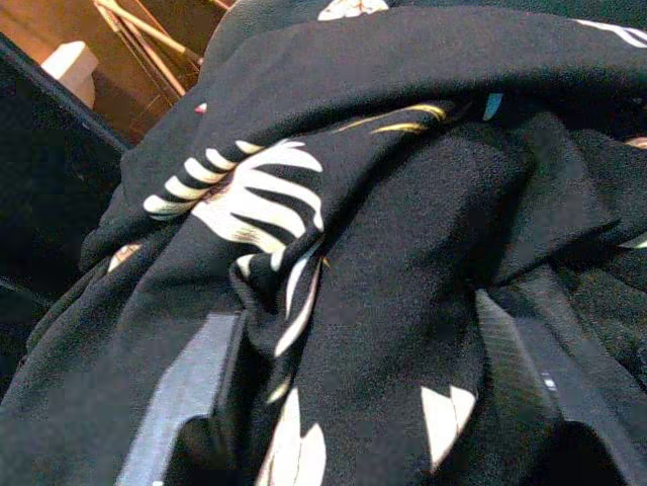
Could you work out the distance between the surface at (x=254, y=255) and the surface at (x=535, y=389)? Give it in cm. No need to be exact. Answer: 7 cm.
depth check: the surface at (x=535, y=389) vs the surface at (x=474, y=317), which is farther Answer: The surface at (x=474, y=317).
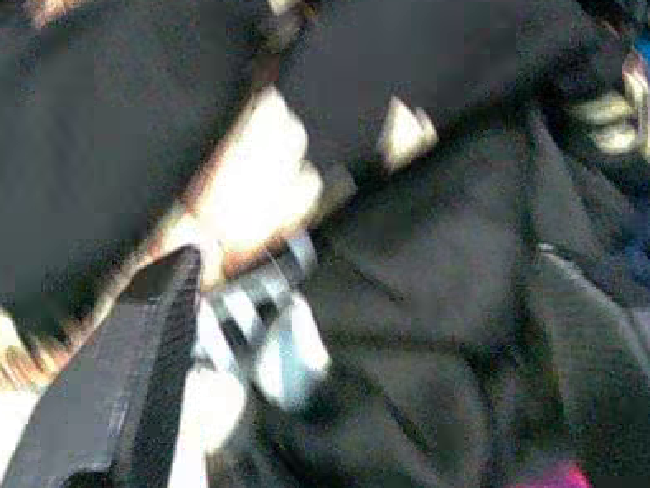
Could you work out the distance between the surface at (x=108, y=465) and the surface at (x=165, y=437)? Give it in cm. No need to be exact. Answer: 2 cm.
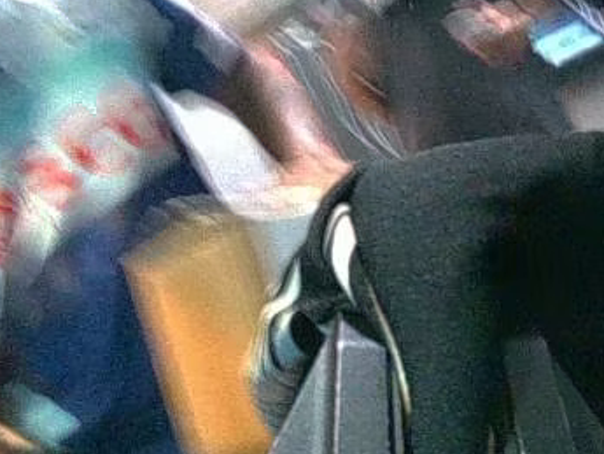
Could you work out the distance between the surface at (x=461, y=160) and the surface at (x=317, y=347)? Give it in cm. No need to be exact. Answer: 3 cm.
